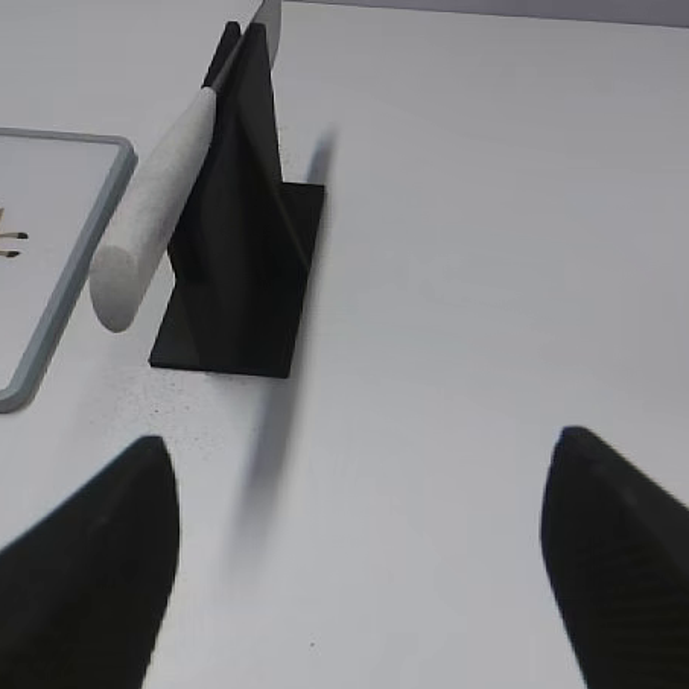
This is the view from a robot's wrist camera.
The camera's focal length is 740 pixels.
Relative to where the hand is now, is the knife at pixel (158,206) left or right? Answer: From what I can see, left.
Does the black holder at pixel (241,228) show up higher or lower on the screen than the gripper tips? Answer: In the image, the black holder at pixel (241,228) appears higher than the gripper tips.
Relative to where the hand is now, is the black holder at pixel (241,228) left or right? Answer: From what I can see, left.
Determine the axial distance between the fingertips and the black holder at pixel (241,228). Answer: That'd be 11.5 in.
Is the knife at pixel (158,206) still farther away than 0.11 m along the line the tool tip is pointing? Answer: yes
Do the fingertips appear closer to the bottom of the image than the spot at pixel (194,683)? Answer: No.
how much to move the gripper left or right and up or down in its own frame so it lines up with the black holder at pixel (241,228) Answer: Move 2.4 in left and 1.6 in down.
